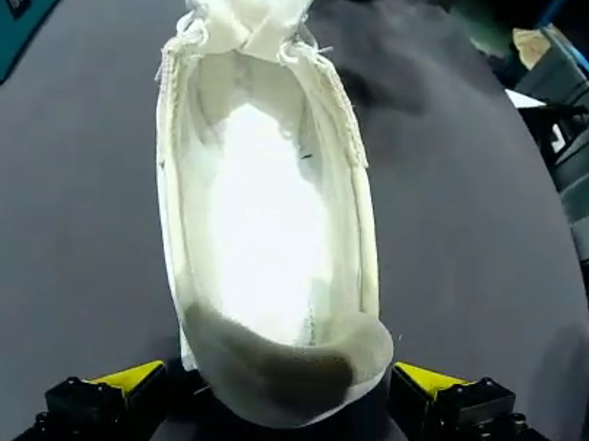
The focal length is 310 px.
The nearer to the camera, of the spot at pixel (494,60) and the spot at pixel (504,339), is the spot at pixel (504,339).
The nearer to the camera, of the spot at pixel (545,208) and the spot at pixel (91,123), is the spot at pixel (91,123).
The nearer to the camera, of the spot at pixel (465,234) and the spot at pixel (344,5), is the spot at pixel (465,234).
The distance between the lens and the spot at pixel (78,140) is 198 millimetres.
